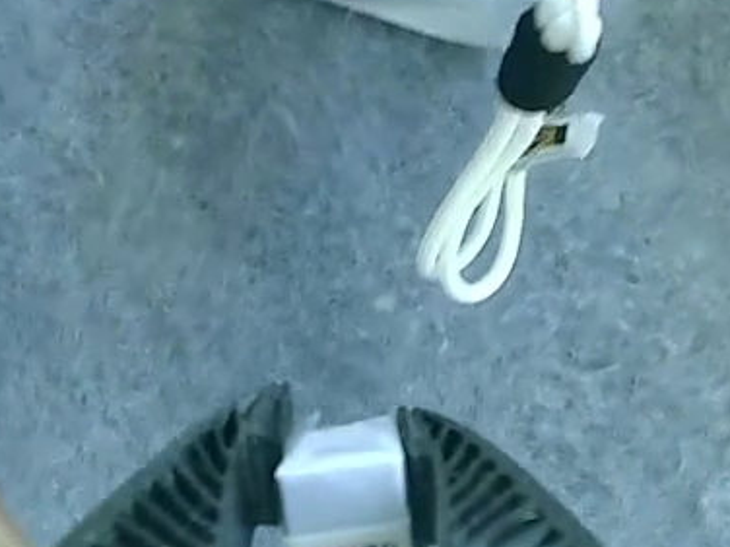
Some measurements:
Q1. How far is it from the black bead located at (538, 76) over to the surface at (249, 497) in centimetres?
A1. about 11.8 cm

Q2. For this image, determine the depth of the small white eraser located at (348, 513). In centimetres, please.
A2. about 11.7 cm

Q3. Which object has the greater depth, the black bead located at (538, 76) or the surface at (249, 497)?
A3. the black bead located at (538, 76)

